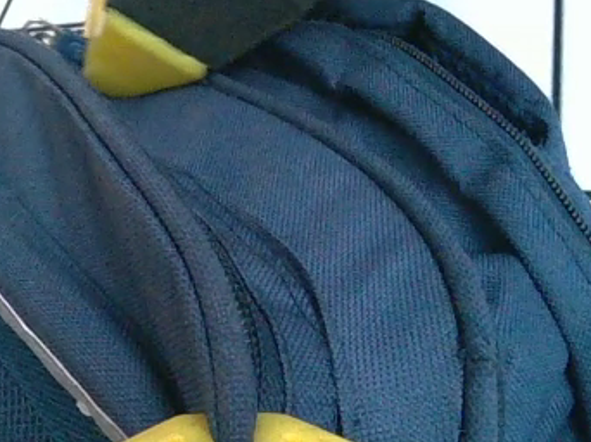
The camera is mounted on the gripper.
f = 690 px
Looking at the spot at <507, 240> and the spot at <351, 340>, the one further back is the spot at <507, 240>.
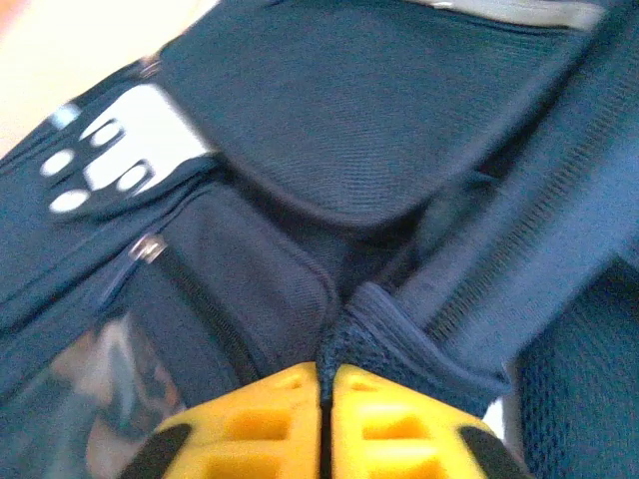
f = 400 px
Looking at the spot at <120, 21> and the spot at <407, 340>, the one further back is the spot at <120, 21>.
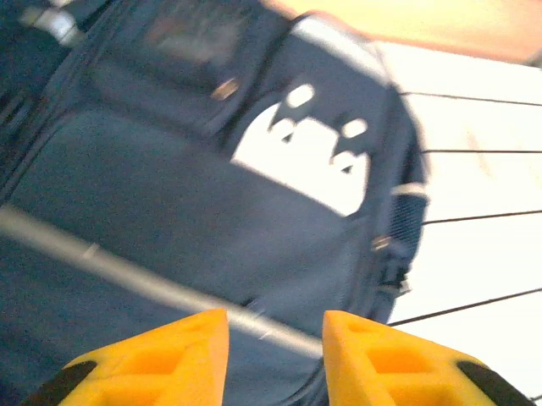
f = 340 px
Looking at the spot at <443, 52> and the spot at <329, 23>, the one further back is the spot at <443, 52>.
